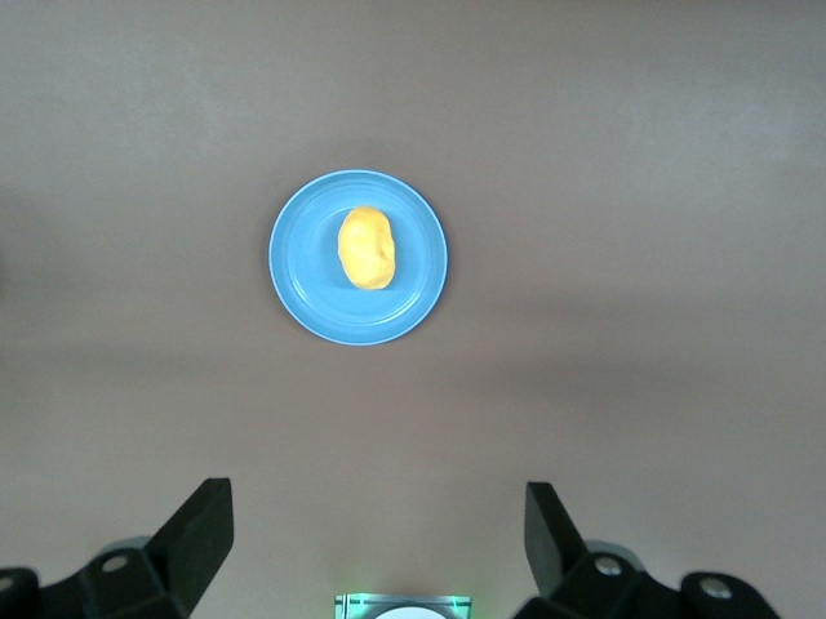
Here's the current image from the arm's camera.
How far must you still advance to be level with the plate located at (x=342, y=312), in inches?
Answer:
16.9
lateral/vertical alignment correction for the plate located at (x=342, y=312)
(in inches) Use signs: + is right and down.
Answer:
-2.8, -0.4
